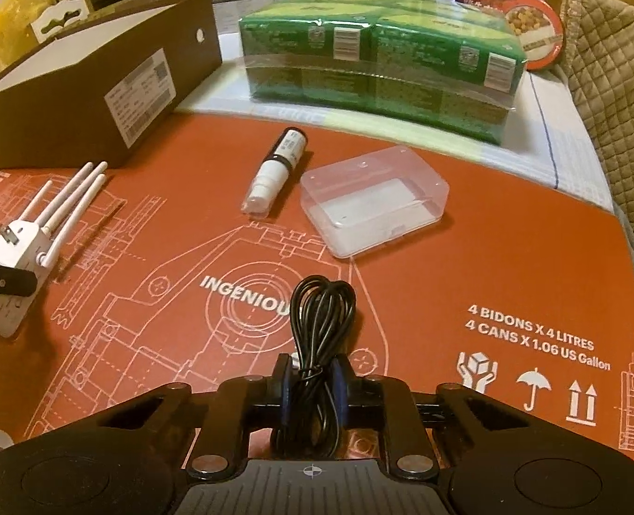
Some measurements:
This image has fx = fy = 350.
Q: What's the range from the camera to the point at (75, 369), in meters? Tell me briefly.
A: Relative to the camera, the point at (75, 369) sits at a depth of 0.170 meters.
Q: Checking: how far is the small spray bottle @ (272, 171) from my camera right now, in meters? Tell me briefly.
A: Looking through the camera, the small spray bottle @ (272, 171) is about 0.243 meters away.
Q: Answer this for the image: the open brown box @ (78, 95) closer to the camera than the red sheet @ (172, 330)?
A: no
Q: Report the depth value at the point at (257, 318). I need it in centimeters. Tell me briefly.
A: The point at (257, 318) sits 19.2 centimeters from the camera.
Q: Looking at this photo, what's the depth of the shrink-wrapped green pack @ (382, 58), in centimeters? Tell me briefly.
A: Measured from the camera, the shrink-wrapped green pack @ (382, 58) is 26.7 centimeters away.
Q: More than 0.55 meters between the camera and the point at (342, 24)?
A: no
